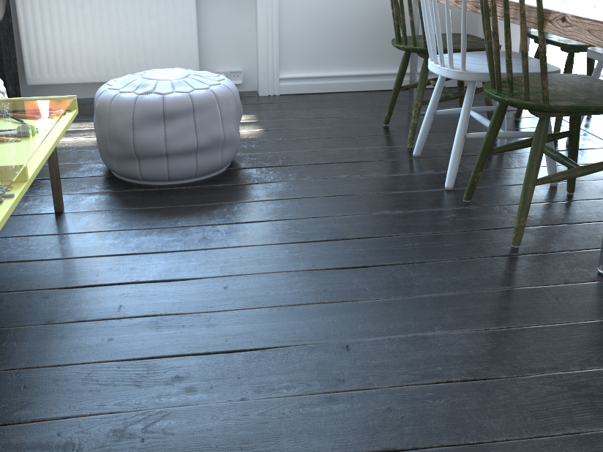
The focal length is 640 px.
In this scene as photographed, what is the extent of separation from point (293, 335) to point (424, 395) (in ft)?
1.14

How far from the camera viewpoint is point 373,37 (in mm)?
3751

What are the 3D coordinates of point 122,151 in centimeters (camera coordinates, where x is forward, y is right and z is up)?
(241, -68, 28)

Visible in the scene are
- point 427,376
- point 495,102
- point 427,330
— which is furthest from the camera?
point 495,102

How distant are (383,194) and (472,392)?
1.07 metres

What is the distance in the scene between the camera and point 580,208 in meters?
2.28

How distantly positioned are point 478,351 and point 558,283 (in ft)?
1.41

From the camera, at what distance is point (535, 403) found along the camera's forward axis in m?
1.40

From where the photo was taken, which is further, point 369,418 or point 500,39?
point 500,39

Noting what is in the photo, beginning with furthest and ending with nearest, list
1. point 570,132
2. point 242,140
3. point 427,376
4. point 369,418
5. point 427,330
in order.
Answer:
point 242,140 > point 570,132 > point 427,330 > point 427,376 > point 369,418

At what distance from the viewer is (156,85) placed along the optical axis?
2423 millimetres

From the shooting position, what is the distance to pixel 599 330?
1632 millimetres

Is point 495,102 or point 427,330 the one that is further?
point 495,102

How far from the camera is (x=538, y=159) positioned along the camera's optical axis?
1935mm

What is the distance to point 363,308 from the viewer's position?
1.71m

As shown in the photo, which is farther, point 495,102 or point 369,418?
point 495,102

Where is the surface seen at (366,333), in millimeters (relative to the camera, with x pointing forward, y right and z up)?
(1614, 157, -257)

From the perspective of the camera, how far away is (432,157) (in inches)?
109

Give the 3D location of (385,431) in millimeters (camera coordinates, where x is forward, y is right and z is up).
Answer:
(1316, 160, -393)

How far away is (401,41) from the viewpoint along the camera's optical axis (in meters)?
2.85

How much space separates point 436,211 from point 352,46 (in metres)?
1.81

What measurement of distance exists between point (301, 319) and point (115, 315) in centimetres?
47

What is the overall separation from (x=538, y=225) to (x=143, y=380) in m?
1.37
